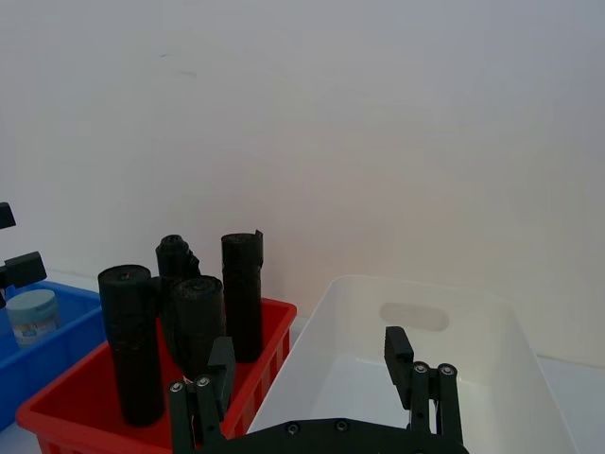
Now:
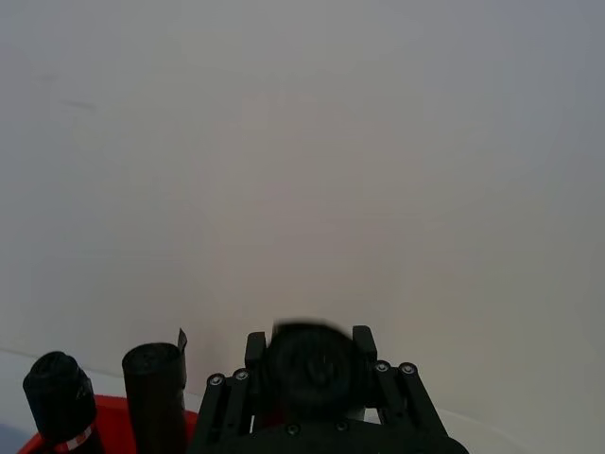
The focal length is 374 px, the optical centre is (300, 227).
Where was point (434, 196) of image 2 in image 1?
[443, 123]
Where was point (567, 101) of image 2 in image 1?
[533, 45]
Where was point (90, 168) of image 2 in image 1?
[188, 122]
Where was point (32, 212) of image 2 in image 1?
[141, 159]
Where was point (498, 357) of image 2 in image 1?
[499, 254]
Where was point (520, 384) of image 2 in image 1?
[518, 276]
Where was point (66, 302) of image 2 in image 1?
[159, 232]
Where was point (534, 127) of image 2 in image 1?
[511, 65]
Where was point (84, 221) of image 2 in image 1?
[180, 164]
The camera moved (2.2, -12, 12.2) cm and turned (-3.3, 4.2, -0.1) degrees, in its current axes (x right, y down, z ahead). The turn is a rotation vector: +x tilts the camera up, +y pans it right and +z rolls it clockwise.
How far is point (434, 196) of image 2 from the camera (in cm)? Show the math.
Match in image 1: (443, 123)
Lens distortion: small
With the camera's turn undone = (443, 123) rotated by (3.3, -4.2, 0.1) degrees = (415, 103)
Disparity in y = 103 - 196 = -93 px
Pixels from centre = 103 - 227 = -124 px
Depth = (focal length × move down - pixels from centre × move ahead) / disparity = (374 × (-12) - (-124) × 12.2) / (-93) = (-4488 - (-1512.8)) / (-93) = -2975.2 / (-93) = 32.0 cm
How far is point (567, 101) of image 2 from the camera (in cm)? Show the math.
Match in image 1: (533, 45)
Lens distortion: small
With the camera's turn undone = (533, 45) rotated by (3.3, -4.2, 0.1) degrees = (503, 26)
Disparity in y = 26 - 101 = -75 px
Pixels from centre = 26 - 227 = -201 px
Depth = (focal length × move down - pixels from centre × move ahead) / disparity = (374 × (-12) - (-201) × 12.2) / (-75) = (-4488 - (-2452.2)) / (-75) = -2035.8 / (-75) = 27.1 cm
